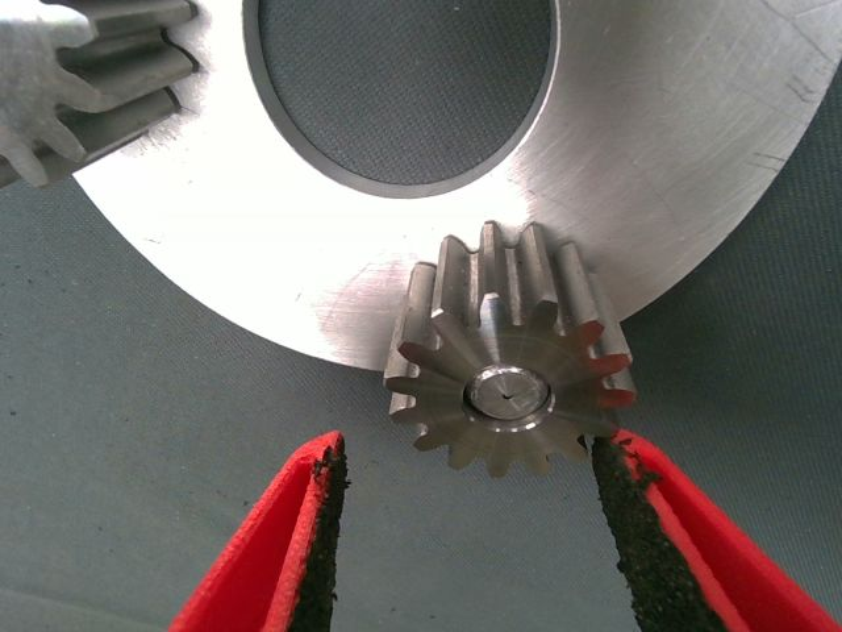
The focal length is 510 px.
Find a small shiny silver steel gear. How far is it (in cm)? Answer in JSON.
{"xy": [509, 358], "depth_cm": 8.0}
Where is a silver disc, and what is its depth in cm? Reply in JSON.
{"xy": [674, 105], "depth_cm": 8.1}
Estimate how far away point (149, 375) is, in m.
0.134
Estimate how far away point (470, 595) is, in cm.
18.6
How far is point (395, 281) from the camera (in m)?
0.100
